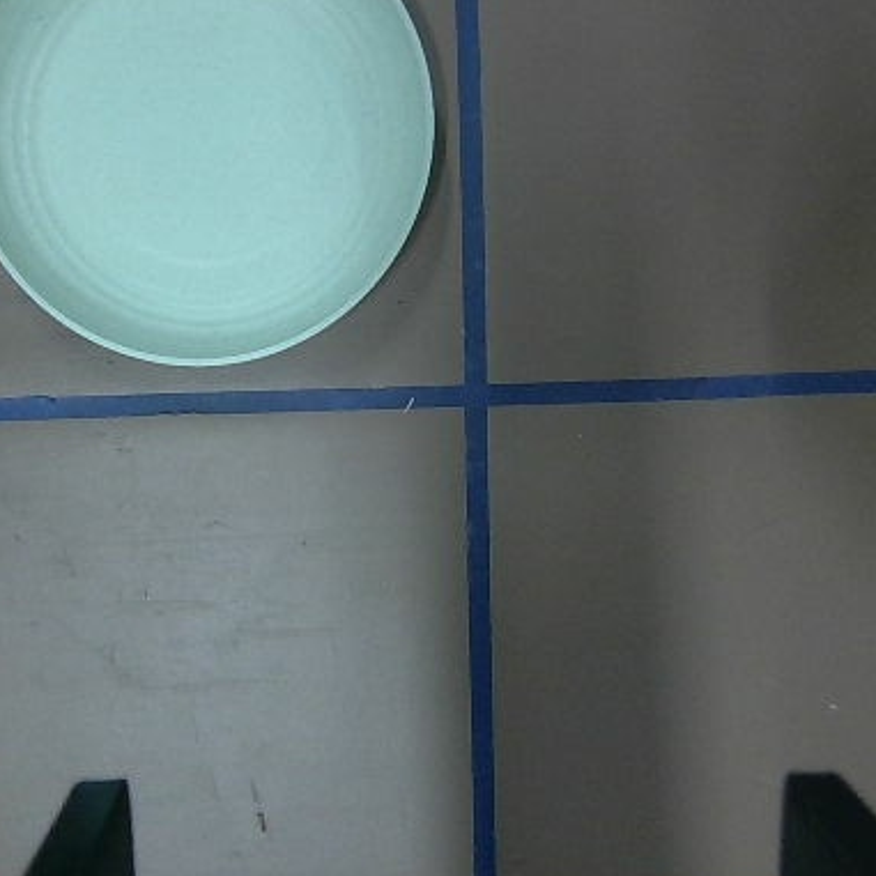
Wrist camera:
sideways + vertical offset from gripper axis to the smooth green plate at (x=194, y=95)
Left 8.8 centimetres, then up 16.6 centimetres
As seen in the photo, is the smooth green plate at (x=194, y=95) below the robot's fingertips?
No
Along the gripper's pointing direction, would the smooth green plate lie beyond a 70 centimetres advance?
No
